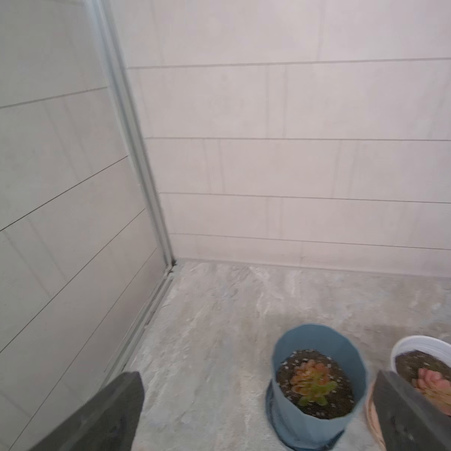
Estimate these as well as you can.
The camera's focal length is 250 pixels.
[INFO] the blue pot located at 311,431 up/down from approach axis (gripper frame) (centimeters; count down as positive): 27.5
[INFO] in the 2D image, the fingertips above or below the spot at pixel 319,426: above
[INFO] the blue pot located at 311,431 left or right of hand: right
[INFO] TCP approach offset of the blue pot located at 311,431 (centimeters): 12.5
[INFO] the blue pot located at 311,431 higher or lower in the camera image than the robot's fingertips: lower
